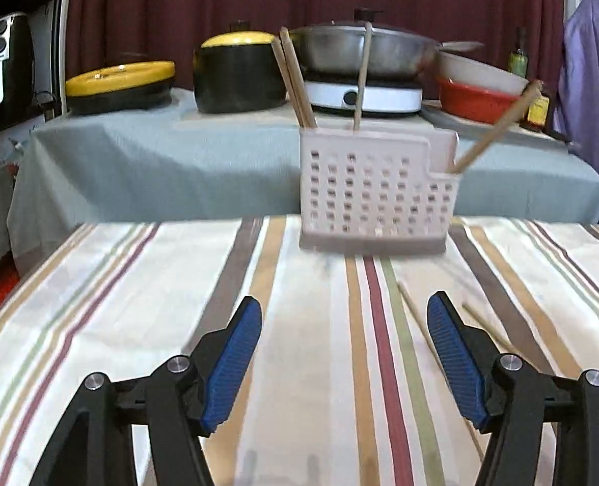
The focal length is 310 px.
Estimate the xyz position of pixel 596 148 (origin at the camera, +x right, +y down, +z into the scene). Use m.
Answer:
(0.784, -0.243, 0.517)

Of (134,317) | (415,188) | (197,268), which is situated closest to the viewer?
(134,317)

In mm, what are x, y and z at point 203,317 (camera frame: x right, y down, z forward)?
(-94, 72, 286)

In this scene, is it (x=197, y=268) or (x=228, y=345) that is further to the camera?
(x=197, y=268)

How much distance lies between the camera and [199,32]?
0.832 meters

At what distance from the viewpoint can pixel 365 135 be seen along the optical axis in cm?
29.6

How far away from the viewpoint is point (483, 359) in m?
0.072

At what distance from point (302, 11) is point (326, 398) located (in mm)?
1039

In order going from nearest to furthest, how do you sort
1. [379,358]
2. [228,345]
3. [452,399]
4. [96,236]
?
[228,345], [452,399], [379,358], [96,236]

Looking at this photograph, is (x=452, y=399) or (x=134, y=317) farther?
(x=134, y=317)

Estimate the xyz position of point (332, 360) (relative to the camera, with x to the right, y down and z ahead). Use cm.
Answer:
(2.5, 9.6, 24.1)

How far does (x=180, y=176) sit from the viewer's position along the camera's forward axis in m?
0.510

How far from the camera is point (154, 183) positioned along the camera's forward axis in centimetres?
52.4

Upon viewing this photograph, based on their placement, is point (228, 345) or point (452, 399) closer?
point (228, 345)

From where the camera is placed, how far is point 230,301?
12.07 inches

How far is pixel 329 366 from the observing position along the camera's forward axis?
0.236m

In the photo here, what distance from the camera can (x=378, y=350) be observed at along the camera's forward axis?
24.8 centimetres

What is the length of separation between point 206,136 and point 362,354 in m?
0.452

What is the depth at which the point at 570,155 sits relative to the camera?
0.496 metres

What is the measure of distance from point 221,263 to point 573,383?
35.0cm

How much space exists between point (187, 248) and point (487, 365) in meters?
0.377

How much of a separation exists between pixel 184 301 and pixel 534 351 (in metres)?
0.348

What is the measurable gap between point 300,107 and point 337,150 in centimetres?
5.9
